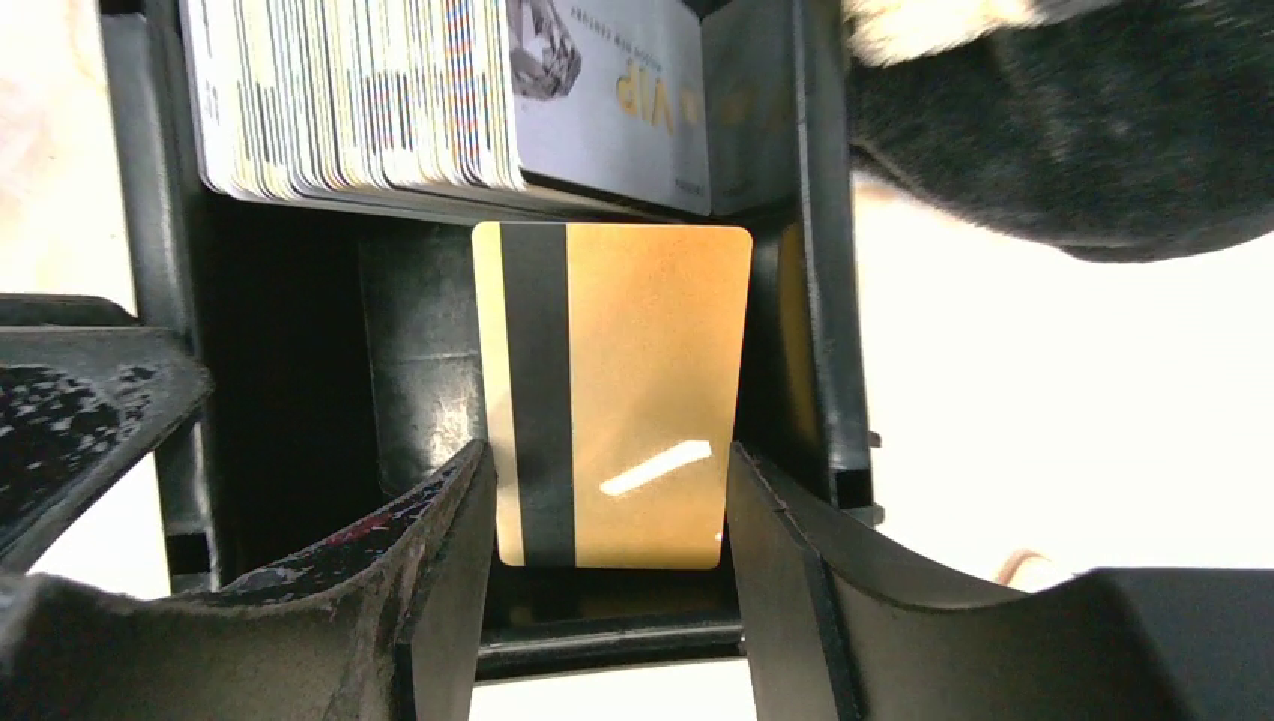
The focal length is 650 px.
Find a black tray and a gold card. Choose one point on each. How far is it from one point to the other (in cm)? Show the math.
Black tray: at (152, 227), depth ~ 10.2 cm
Gold card: at (646, 374), depth ~ 13.5 cm
Gap across the image ~ 8.3 cm
Depth gap = 13.5 - 10.2 = 3.3 cm
Total distance = sqrt(gap across the image**2 + depth gap**2) = sqrt(8.3**2 + 3.3**2) = 8.9 cm
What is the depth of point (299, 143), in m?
0.11
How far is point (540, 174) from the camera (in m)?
0.11
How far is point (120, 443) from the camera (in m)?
0.09
